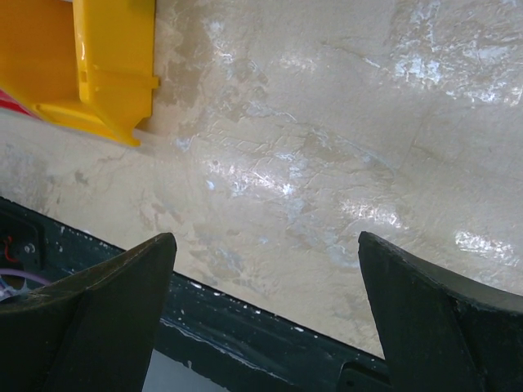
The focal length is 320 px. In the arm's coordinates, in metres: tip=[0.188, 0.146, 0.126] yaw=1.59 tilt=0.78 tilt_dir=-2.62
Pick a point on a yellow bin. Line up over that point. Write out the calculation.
Yellow bin: at (93, 40)
Where the gripper would land: (331, 194)
Gap right in the picture ≈ -0.152 m
Gap up in the picture ≈ 0.112 m
Picture right, in the arm's axes = (cos(yaw), sin(yaw)) = (cos(1.59), sin(1.59)) = (-0.019, 1.000)
Picture up, in the arm's axes = (-sin(yaw), cos(yaw)) = (-1.000, -0.019)
Move = gap right × picture right + gap up × picture up = -0.152 × (-0.019, 1.000) + 0.112 × (-1.000, -0.019) = (-0.109, -0.154) m
Target = tip + move = (0.188, 0.146) + (-0.109, -0.154) = (0.079, -0.008) m
Distance to move = √((-0.109)² + (-0.154)²) = 0.189 m
Lined up already (within 0.02 m)? 0.189 ≥ 0.02, so no
